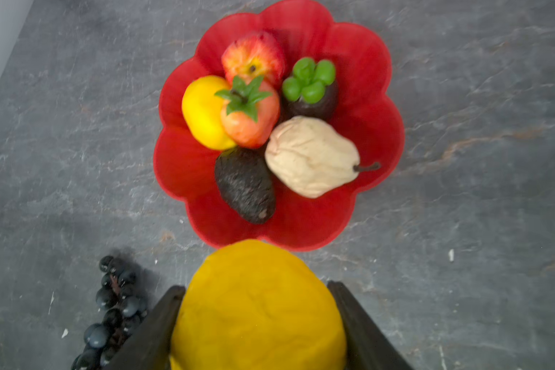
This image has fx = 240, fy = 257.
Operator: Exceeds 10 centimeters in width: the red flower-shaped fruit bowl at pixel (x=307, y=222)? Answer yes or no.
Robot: yes
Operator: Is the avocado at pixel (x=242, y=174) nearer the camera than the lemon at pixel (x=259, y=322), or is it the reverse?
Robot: Going with the lemon.
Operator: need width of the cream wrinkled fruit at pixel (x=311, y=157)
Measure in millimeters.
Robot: About 78 millimeters across.
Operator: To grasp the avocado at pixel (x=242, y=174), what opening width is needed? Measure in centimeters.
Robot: About 5.0 centimeters, judging by the image.
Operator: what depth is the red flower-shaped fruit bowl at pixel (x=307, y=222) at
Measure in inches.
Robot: 8.6 inches, roughly.
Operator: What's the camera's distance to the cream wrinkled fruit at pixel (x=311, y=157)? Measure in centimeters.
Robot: Somewhere near 19.8 centimeters.
